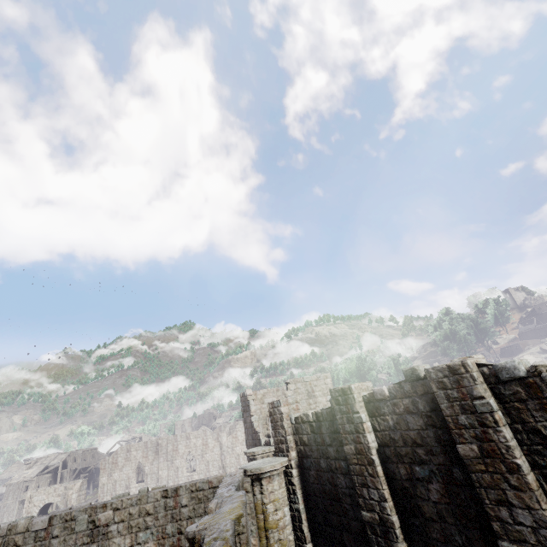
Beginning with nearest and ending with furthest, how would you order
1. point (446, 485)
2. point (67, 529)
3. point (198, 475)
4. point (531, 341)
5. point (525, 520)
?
point (525, 520) < point (446, 485) < point (67, 529) < point (198, 475) < point (531, 341)

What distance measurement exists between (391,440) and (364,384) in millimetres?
2093

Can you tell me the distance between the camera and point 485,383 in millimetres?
7488

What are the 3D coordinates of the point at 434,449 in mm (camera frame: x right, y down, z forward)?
(4910, 5379, 8336)

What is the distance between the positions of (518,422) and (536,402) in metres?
0.68

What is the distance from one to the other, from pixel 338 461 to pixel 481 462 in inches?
221

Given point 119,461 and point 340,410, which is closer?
point 340,410

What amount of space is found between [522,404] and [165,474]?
52.1 meters

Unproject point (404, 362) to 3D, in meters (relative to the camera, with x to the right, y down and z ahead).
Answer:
(30.33, 20.64, 63.22)

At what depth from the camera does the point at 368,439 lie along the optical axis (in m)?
9.76

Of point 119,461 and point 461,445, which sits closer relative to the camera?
point 461,445

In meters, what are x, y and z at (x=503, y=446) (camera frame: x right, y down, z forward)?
(5.69, 4.27, 6.75)

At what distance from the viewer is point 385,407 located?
386 inches

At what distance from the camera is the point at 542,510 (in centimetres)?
610

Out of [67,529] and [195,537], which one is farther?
[67,529]

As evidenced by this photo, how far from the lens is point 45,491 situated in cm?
4291

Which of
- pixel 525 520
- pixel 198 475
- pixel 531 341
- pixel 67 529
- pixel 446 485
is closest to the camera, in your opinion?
pixel 525 520

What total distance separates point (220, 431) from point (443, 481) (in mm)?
55114

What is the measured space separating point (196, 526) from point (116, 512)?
6261 millimetres

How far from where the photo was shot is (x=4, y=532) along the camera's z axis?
10781mm

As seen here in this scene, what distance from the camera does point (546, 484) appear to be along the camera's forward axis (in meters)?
6.36

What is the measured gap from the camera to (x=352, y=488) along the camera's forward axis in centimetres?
1048

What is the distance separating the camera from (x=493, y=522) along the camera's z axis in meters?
6.73
